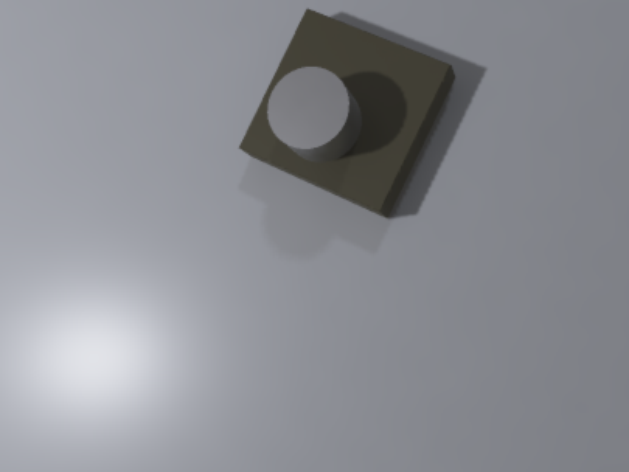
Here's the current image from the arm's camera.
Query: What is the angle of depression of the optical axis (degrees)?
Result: 71
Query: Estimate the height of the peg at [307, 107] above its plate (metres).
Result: 0.021
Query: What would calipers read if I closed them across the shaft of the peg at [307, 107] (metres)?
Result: 0.032
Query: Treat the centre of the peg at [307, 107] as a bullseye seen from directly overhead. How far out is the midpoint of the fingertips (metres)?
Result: 0.132
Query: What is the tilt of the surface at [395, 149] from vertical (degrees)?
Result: 90
